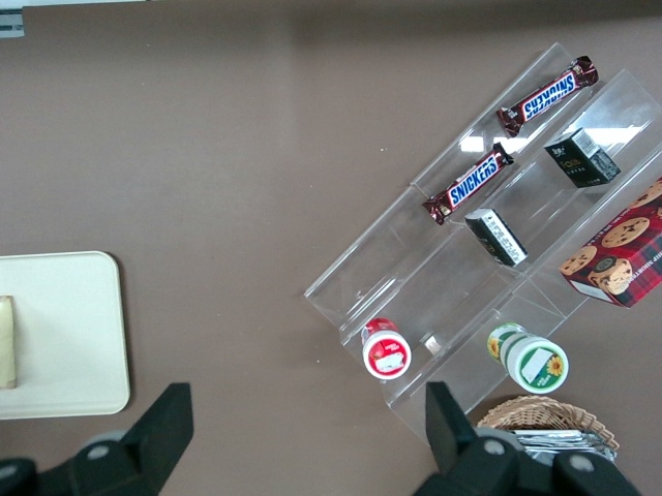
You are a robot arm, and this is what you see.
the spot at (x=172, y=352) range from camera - 0.631m
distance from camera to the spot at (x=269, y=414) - 0.640m
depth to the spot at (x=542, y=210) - 0.608m
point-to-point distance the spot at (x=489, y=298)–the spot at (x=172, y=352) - 0.490m
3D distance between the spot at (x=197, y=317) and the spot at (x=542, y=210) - 0.542m
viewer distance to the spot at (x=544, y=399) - 0.615m
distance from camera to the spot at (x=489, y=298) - 0.618m
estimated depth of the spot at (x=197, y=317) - 0.628m
